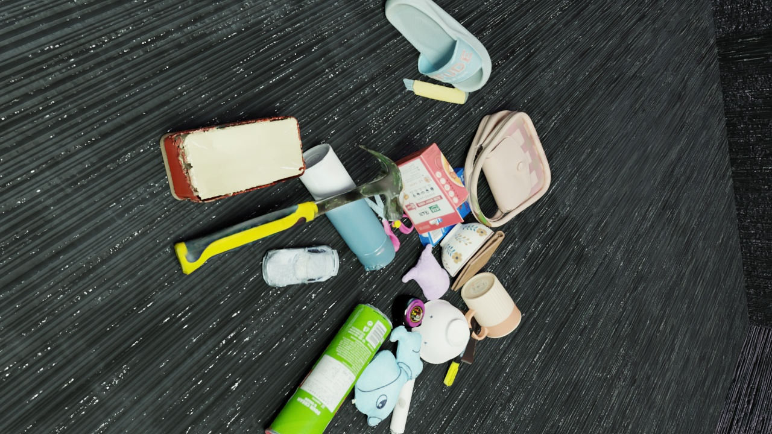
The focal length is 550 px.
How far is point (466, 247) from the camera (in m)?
1.003
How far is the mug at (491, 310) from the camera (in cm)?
109.6
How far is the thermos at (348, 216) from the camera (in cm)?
84.3
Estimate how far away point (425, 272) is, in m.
0.987
